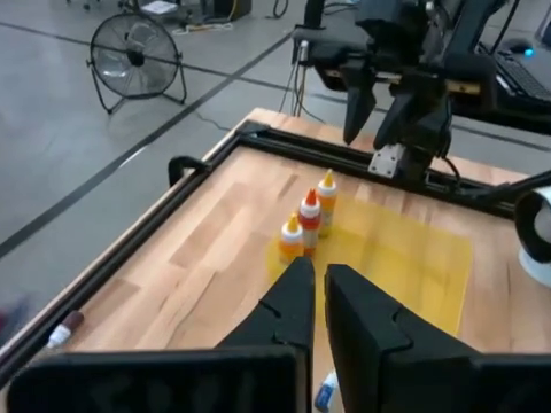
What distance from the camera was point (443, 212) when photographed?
669mm

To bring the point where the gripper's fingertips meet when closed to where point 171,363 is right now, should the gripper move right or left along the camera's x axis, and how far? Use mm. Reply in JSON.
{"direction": "left", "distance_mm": 24}

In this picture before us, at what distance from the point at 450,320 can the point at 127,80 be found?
2709 millimetres

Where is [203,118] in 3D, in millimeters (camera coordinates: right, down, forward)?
(-505, -621, 2655)

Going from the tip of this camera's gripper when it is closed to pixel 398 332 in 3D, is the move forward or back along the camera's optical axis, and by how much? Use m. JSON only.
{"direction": "back", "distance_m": 0.045}

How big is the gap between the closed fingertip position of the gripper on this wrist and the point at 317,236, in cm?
49.7

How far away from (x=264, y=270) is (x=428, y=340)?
49.5cm

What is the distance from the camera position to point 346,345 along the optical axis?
80 millimetres

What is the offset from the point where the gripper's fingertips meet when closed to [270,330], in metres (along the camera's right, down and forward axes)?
(-0.015, 0.001, -0.045)

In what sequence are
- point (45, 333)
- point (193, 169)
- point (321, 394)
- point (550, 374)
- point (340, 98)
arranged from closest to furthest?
point (550, 374) → point (321, 394) → point (45, 333) → point (193, 169) → point (340, 98)

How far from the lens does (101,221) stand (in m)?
1.82

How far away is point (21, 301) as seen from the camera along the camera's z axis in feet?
4.84

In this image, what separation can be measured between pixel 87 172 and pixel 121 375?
2.34 meters

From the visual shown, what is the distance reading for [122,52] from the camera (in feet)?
8.45

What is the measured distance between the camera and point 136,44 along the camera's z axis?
102.34 inches

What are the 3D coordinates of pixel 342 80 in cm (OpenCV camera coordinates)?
(7.8, -14.6, 43.0)

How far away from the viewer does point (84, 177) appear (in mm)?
2087

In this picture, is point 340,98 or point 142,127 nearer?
point 142,127

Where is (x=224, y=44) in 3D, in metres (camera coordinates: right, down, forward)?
(-0.518, -1.660, 3.823)

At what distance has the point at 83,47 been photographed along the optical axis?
138.23 inches

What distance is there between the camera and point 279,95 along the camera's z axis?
9.831 ft

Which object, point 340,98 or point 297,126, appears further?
point 340,98

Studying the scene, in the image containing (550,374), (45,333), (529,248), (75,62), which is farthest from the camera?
(75,62)

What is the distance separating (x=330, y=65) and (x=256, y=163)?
37.1 cm

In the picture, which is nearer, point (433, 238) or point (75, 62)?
point (433, 238)

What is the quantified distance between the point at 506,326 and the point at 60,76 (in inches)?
137.66

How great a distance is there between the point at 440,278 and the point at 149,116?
2.49 meters
